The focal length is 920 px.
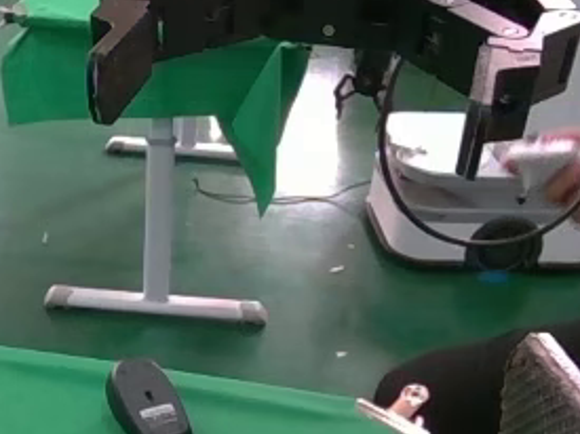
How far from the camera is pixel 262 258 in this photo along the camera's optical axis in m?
2.771

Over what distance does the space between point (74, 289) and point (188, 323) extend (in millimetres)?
320

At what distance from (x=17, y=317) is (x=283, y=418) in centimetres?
167.1

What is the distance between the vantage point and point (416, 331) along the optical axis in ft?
8.234

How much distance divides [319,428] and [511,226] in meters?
1.929

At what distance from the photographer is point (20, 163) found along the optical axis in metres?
3.217

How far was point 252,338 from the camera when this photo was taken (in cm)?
239.8

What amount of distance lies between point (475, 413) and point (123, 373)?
1.119 ft

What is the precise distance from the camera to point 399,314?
2573 millimetres

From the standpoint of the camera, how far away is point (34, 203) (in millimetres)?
2968

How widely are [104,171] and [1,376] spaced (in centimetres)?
241.0

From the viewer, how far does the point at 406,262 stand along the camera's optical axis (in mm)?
2820

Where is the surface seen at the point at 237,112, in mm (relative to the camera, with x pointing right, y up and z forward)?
(-100, 183, 1667)

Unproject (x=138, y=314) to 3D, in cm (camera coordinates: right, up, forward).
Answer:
(-41.3, -26.4, 244.1)

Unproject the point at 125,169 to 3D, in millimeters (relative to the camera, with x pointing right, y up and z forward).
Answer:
(-591, 168, 3256)

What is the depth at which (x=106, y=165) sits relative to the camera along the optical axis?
3.287 m

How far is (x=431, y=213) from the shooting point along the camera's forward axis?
2741 millimetres
